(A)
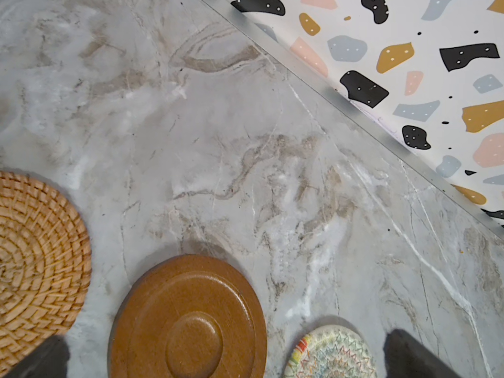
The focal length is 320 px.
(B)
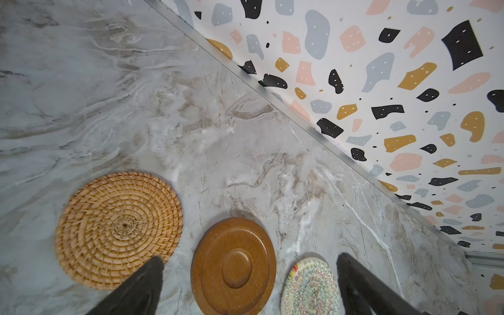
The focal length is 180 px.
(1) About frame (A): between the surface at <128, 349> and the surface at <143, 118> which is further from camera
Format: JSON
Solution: {"result": "surface at <143, 118>"}
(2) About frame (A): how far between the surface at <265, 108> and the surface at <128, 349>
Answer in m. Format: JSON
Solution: {"result_m": 0.210}
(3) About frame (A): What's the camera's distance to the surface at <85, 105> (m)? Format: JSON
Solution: {"result_m": 0.212}
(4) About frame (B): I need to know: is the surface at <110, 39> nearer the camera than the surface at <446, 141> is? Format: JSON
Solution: {"result": true}
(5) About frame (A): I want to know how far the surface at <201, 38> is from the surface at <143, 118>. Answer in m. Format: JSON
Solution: {"result_m": 0.094}
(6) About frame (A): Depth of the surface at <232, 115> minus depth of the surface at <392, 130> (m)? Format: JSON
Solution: {"result_m": -0.147}
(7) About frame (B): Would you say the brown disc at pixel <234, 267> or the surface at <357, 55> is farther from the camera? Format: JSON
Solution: {"result": "surface at <357, 55>"}
